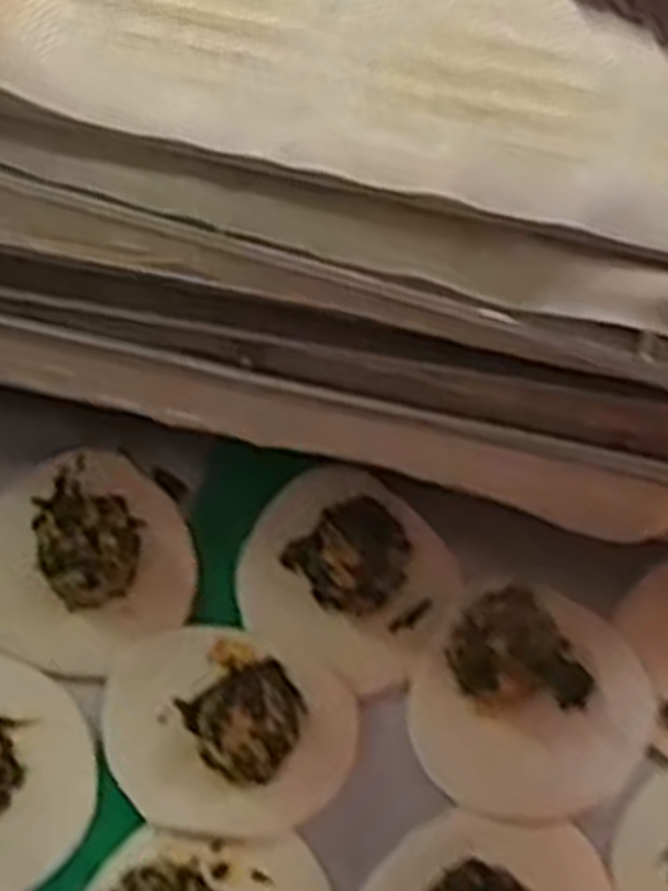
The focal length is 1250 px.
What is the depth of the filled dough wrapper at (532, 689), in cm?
48.2
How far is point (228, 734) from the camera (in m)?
0.454
